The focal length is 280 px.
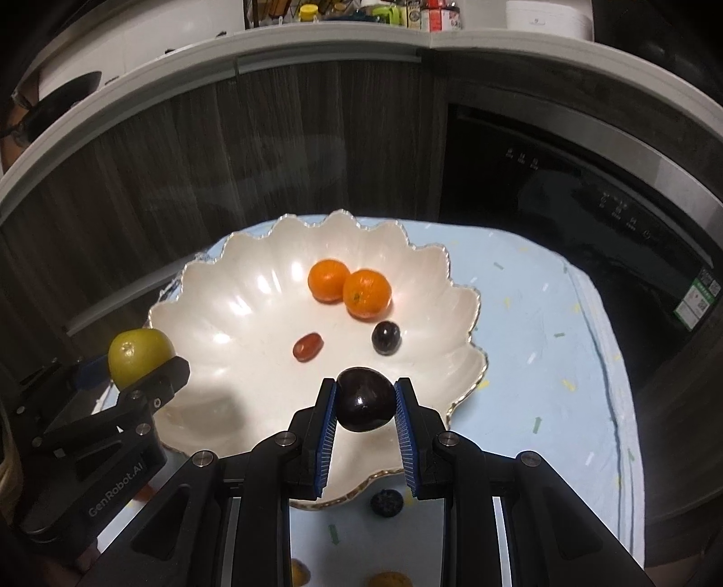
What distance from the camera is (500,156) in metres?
0.407

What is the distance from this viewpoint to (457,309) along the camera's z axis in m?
0.215

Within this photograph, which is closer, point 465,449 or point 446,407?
point 465,449

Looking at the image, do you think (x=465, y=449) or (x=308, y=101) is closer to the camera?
(x=465, y=449)

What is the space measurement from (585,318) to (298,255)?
346 millimetres

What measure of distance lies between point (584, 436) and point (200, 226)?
25.19 inches

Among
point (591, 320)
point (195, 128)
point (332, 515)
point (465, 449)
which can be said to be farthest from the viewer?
point (195, 128)

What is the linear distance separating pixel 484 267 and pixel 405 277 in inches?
5.02

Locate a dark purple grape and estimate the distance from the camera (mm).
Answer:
(363,399), 106 mm

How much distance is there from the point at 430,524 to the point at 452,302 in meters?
0.175

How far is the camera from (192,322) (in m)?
0.240

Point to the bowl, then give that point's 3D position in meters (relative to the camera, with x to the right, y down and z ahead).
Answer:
(217, 316), at (-0.156, 0.006, 0.263)

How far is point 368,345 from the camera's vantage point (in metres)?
0.253

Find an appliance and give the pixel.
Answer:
(564,180)

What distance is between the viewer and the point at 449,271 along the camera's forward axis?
9.32 inches

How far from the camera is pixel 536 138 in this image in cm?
32.3

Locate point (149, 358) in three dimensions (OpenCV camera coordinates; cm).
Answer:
(-11.9, 2.6, 11.8)

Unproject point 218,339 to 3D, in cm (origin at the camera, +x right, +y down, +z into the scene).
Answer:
(-15.0, 2.9, 25.4)

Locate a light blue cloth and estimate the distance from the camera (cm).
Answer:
(542, 339), 24.7 cm

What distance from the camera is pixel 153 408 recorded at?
0.339 ft

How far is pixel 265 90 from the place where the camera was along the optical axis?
33.3 cm
